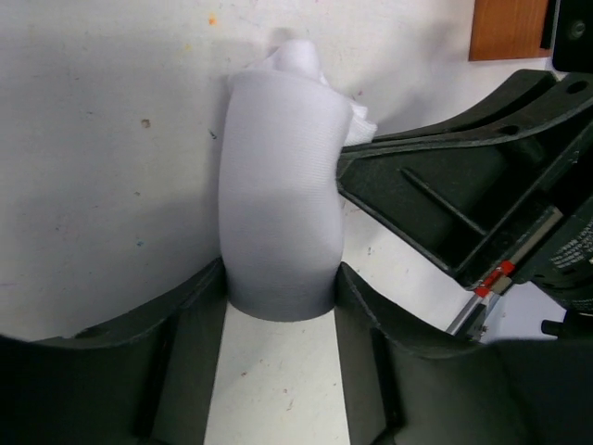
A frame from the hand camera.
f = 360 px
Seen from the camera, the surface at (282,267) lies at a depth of 5.2 inches.
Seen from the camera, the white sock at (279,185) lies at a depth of 5.0 inches.
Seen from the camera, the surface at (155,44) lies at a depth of 4.4 inches.
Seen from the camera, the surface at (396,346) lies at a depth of 2.5 inches.
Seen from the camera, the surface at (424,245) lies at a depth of 6.4 inches.
